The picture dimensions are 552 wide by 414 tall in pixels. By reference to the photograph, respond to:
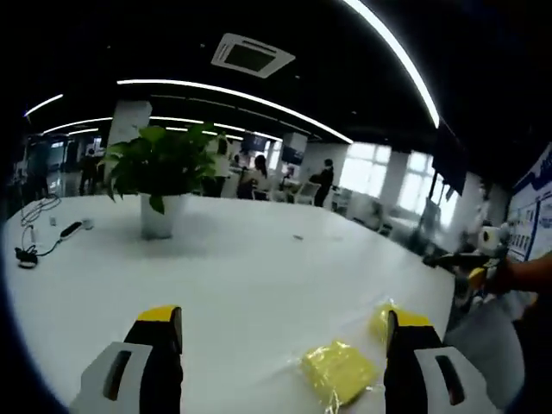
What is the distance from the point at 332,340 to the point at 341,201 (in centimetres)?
489.8

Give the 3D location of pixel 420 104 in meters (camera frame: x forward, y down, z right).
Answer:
(1.974, -2.105, 2.347)

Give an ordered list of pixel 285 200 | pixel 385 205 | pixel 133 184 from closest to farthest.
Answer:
1. pixel 133 184
2. pixel 285 200
3. pixel 385 205

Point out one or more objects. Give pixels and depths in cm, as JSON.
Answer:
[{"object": "square yellow block", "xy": [338, 373], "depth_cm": 16.0}, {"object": "potted plant", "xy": [159, 177], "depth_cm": 35.5}, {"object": "white worktop", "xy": [259, 285], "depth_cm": 37.0}]

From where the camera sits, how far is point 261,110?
181.27 inches

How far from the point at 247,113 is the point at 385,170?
449.1 centimetres

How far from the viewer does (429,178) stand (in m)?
3.427

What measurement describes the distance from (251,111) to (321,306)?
576.0cm

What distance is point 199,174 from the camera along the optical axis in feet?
1.493

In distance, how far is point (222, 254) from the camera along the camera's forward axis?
44.8 cm

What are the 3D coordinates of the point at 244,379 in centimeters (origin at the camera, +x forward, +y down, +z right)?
(16.3, 19.2, -5.1)

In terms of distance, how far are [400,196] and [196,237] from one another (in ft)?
16.364

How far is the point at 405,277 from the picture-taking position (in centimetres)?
54.0

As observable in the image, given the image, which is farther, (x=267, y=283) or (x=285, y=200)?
(x=285, y=200)

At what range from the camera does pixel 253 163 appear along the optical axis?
340.6 centimetres

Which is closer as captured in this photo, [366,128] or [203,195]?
[203,195]

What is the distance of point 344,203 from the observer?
16.031 feet

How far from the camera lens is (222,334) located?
0.227m
